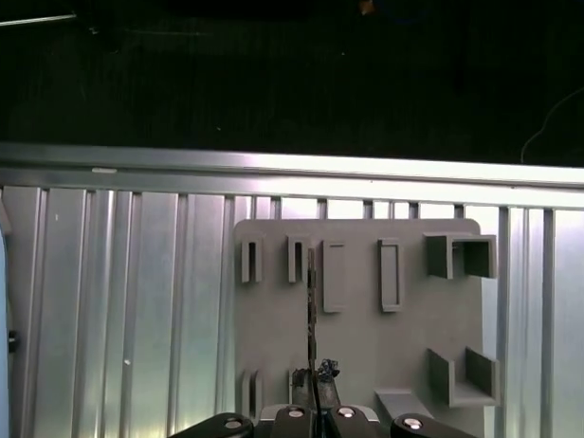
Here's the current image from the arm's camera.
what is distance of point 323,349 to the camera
307 mm
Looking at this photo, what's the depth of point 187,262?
315 mm
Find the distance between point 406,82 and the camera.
1136 mm
